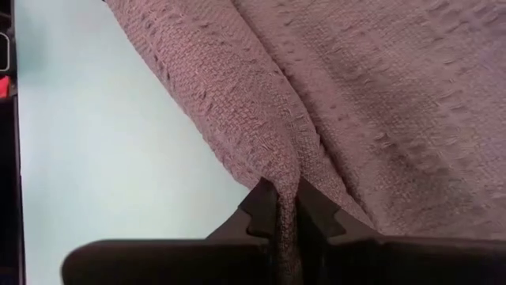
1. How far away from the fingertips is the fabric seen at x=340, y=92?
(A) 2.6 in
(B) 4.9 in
A
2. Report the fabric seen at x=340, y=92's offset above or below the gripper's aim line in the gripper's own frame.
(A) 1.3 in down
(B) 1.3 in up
B
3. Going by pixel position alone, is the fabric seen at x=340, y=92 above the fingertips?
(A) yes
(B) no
A
